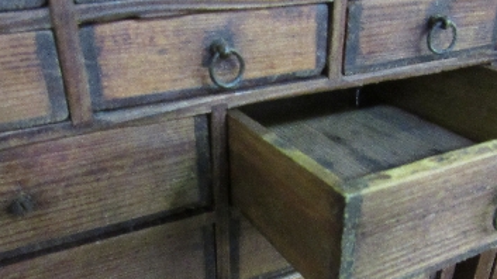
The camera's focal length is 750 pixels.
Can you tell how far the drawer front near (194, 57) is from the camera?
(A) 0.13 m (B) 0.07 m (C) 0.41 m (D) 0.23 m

C

